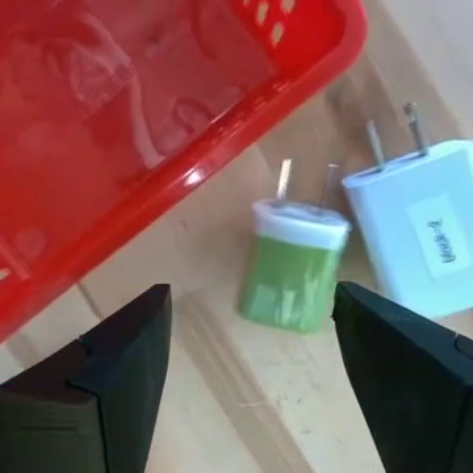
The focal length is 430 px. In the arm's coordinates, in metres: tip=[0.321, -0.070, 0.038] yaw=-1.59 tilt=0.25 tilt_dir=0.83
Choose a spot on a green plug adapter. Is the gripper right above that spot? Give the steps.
Green plug adapter: pixel (296, 271)
Going straight down, the gripper lands at: (271, 278)
Gap right in the image: about 0.007 m
Gap up in the image: about 0.002 m
Image right, in the arm's axes = (cos(yaw), sin(yaw)) = (cos(-1.59), sin(-1.59)) = (-0.019, -1.000)
Image up, in the arm's axes = (-sin(yaw), cos(yaw)) = (1.000, -0.019)
Move = gap right * image right + gap up * image up = 0.007 * (-0.019, -1.000) + 0.002 * (1.000, -0.019) = (0.002, -0.007) m
Goal = tip + move = (0.321, -0.070) + (0.002, -0.007) = (0.323, -0.077) m
Length of the move = sqrt(0.002^2 + (-0.007)^2) = 0.007 m
Lined up (within 0.02 m)? 0.007 < 0.02, so yes
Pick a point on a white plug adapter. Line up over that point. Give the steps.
White plug adapter: pixel (432, 227)
Going straight down, the gripper lands at: (271, 278)
Gap right in the image: about 0.047 m
Gap up in the image: about 0.017 m
Image right, in the arm's axes = (cos(yaw), sin(yaw)) = (cos(-1.59), sin(-1.59)) = (-0.019, -1.000)
Image up, in the arm's axes = (-sin(yaw), cos(yaw)) = (1.000, -0.019)
Move = gap right * image right + gap up * image up = 0.047 * (-0.019, -1.000) + 0.017 * (1.000, -0.019) = (0.016, -0.047) m
Goal = tip + move = (0.321, -0.070) + (0.016, -0.047) = (0.337, -0.117) m
Length of the move = sqrt(0.016^2 + (-0.047)^2) = 0.050 m
Already lined up (within 0.02 m)? 0.050 >= 0.02, so no
